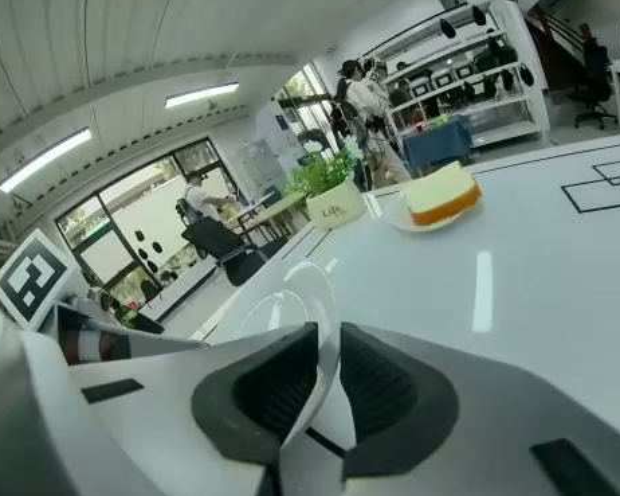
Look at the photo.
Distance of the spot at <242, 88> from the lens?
Roughly 3142 millimetres
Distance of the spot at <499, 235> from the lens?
Roughly 162 millimetres
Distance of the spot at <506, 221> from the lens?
Roughly 168 millimetres
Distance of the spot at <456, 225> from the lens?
Roughly 217 millimetres
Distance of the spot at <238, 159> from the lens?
Roughly 3806 millimetres
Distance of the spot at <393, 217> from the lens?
Roughly 296 millimetres
